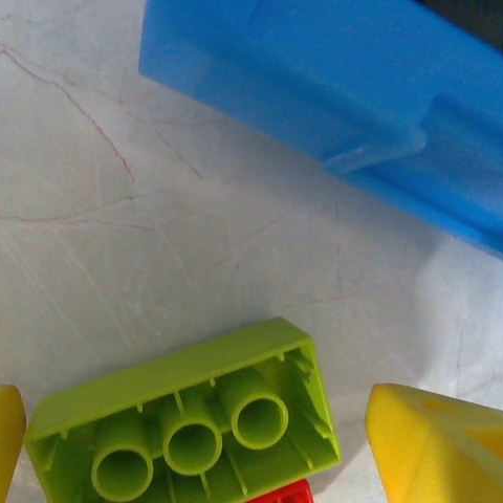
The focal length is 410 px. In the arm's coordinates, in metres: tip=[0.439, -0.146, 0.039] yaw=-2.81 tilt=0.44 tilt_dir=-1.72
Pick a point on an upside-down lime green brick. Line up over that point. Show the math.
Upside-down lime green brick: pixel (186, 420)
Where the gripper would land: (194, 408)
Error right in the image ≈ -0.002 m
Error up in the image ≈ 0.000 m
Image right, in the arm's axes = (cos(yaw), sin(yaw)) = (cos(-2.81), sin(-2.81)) = (-0.946, -0.326)
Image up, in the arm's axes = (-sin(yaw), cos(yaw)) = (0.326, -0.946)
Move = error right × image right + error up × image up = -0.002 × (-0.946, -0.326) + 0.000 × (0.326, -0.946) = (0.002, 0.001) m
Goal = tip + move = (0.439, -0.146) + (0.002, 0.001) = (0.441, -0.145) m
Distance to move = √(0.002² + 0.001²) = 0.002 m
Lined up to begin with (within 0.02 m)? 0.002 < 0.02, so yes
